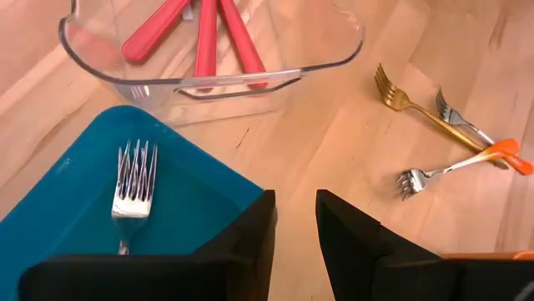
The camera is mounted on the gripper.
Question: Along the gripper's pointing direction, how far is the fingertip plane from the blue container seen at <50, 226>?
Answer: 0.05m

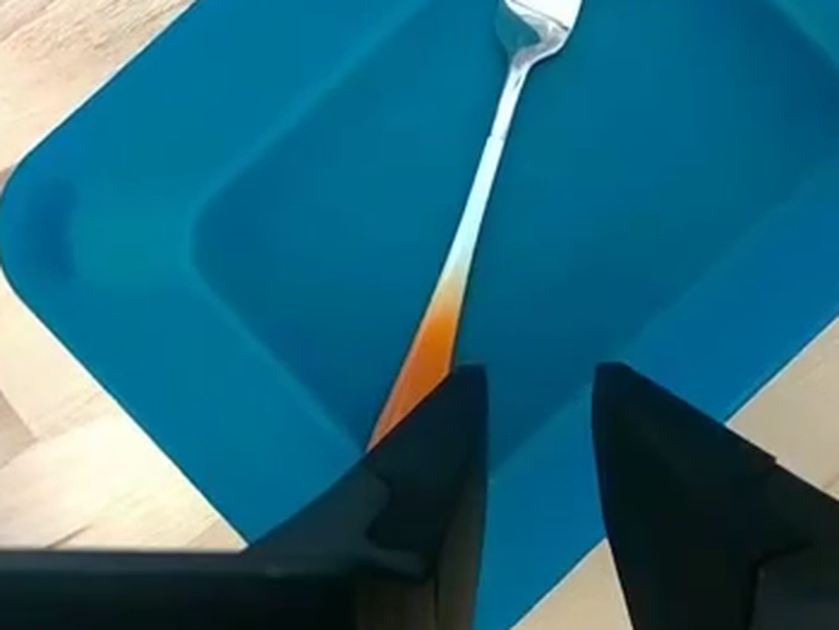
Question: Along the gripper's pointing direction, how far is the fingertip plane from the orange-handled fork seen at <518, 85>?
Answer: 0.11m

